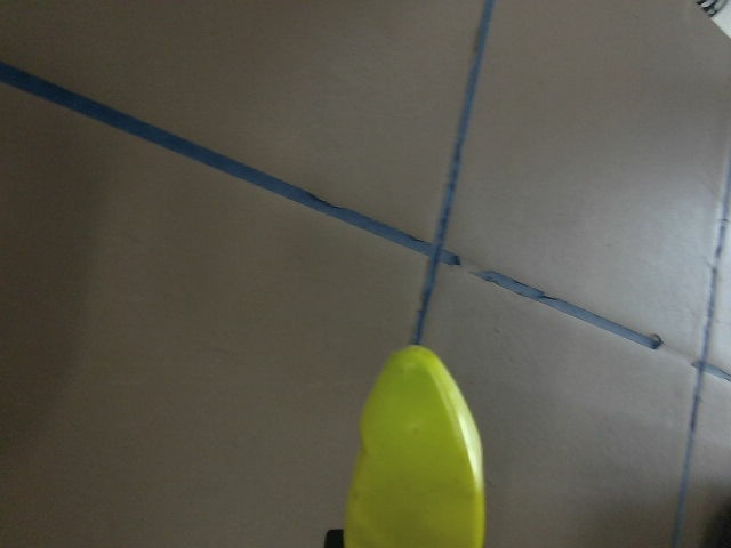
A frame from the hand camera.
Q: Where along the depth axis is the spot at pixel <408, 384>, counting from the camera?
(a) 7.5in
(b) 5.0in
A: (a) 7.5in
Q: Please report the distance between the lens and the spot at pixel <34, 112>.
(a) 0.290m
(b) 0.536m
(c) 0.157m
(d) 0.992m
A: (a) 0.290m
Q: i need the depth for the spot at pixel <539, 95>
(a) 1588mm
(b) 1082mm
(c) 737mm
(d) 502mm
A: (d) 502mm
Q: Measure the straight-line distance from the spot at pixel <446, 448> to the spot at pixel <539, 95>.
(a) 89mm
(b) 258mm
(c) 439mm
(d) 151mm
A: (c) 439mm
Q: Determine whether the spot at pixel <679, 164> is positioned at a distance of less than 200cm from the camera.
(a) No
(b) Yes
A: (b) Yes
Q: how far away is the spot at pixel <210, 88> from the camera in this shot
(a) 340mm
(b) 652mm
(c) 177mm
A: (a) 340mm
